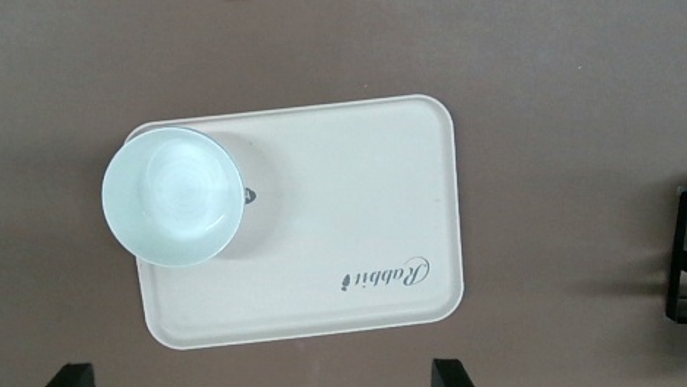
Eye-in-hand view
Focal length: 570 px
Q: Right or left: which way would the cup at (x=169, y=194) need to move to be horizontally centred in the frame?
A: right
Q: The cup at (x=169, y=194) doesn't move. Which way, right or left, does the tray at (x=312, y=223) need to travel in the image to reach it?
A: left
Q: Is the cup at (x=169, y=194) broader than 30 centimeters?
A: no
